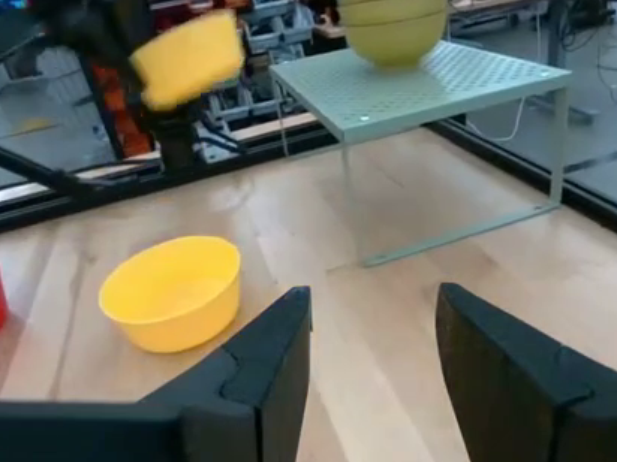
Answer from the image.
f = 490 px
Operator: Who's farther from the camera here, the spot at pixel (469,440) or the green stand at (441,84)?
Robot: The farther one is the green stand at (441,84).
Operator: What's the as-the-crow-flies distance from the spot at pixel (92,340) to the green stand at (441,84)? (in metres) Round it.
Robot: ~0.39 m
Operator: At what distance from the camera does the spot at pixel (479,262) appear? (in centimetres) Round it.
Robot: The spot at pixel (479,262) sits about 43 cm away.
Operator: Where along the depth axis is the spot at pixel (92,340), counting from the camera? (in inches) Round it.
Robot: Its depth is about 17 in.
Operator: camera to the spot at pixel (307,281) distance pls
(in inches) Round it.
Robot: Maybe 18 in.
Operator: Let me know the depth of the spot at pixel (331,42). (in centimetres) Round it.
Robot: Roughly 228 cm from the viewpoint.
